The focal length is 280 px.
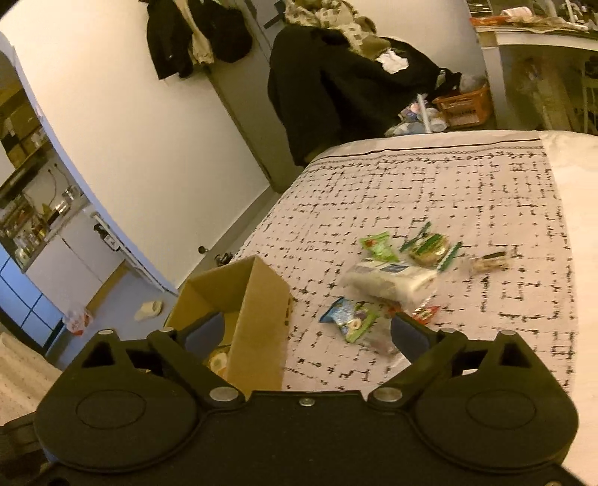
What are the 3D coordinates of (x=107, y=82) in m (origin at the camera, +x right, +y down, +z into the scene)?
(-1.015, -0.835, 0.963)

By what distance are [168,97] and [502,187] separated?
1.59 meters

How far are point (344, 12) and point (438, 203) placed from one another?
687 millimetres

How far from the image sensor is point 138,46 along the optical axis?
1026mm

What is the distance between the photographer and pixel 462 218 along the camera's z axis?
0.37 m

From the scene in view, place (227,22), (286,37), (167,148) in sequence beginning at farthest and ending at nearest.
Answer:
(167,148) → (227,22) → (286,37)

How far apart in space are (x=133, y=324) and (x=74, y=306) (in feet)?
3.23

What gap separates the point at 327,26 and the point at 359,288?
77.0 centimetres

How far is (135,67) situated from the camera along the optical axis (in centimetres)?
105.5

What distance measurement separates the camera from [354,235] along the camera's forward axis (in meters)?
0.47

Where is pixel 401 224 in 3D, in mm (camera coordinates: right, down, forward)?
(153, -36, 436)

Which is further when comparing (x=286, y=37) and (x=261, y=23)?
(x=261, y=23)

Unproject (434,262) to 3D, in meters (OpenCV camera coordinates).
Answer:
(0.163, 0.021, 0.331)

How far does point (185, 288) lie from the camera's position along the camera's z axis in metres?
0.43

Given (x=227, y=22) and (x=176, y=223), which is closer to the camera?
(x=227, y=22)

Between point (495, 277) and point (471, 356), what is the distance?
10.49 inches

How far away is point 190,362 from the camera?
67 millimetres

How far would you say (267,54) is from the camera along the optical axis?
3.755ft

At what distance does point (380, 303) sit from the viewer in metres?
0.35

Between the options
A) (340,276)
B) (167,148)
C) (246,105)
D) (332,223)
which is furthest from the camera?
(246,105)

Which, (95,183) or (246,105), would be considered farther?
(246,105)

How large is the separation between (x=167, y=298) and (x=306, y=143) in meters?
1.27

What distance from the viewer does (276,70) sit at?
71.4cm
